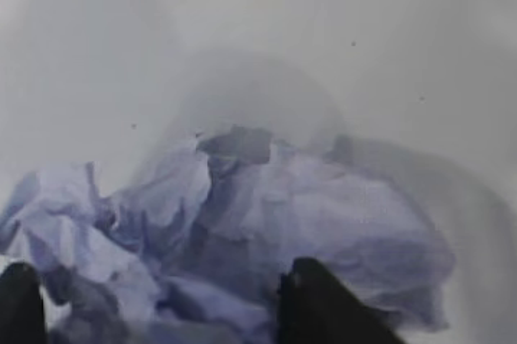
The gap between the jaw tips and the waste paper at pixel x=210, y=284 is about 1.2 cm.
